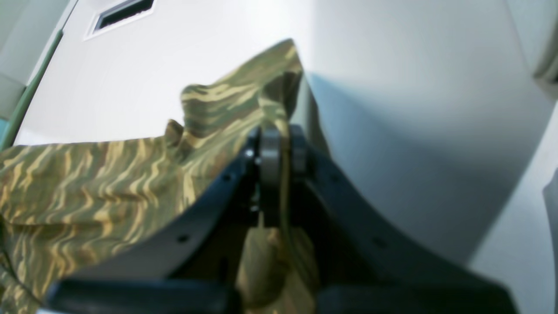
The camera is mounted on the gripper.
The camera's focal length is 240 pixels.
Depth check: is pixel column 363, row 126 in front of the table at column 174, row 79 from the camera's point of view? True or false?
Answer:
True.
